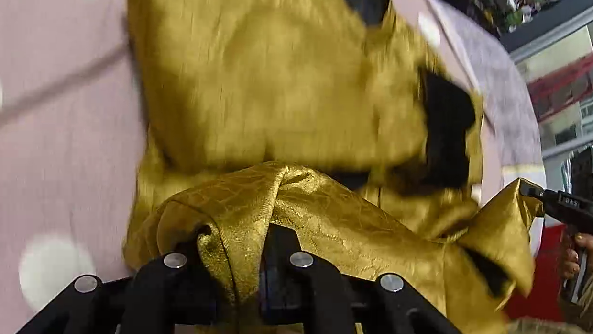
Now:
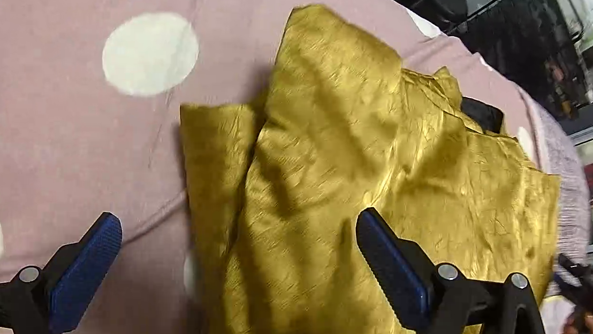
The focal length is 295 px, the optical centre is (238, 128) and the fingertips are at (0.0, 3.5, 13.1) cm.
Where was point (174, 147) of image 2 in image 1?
[118, 23]
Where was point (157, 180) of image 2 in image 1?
[108, 41]
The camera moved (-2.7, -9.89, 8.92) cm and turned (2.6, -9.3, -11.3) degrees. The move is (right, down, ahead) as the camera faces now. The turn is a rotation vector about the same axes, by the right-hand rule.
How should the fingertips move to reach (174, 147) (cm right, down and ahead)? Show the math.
In image 1: (118, 23)
Lens distortion: too large to triangulate
Depth ≈ 21.3 cm
Right of the camera = (x - centre x) × depth / focal length = (174 - 238) × 21.3 / 295 = -4.6 cm
Down from the camera = (y - centre y) × depth / focal length = (147 - 128) × 21.3 / 295 = 1.4 cm
From the fingertips = (right, down, depth) - fingertips = (-4.6, 1.4, 21.3) - (0.0, 3.5, 13.1) = (-4.6, -2.1, 8.2) cm
Is that point where the fingertips would close? no
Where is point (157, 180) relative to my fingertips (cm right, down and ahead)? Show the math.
In image 1: (108, 41)
Lens distortion: too large to triangulate
Depth ≈ 20.4 cm
Right of the camera ≈ -5.8 cm
Down from the camera ≈ 3.8 cm
From the fingertips = (right, down, depth) - fingertips = (-5.8, 3.8, 20.4) - (0.0, 3.5, 13.1) = (-5.8, 0.3, 7.3) cm
Is that point where the fingertips would close? no
